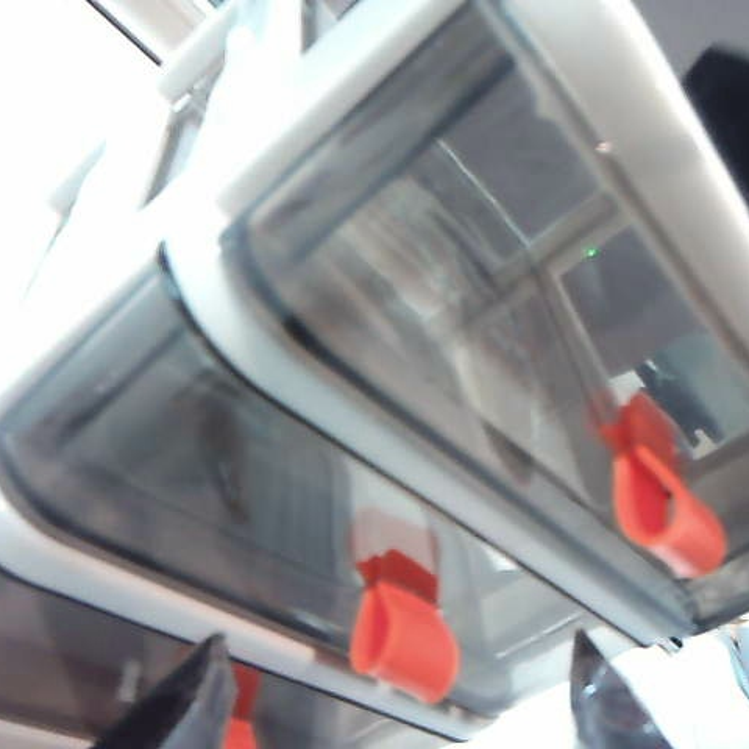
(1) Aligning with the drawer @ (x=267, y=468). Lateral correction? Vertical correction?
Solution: 0.8 inches left and 0.7 inches up
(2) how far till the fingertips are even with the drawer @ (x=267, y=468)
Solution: 0.7 inches
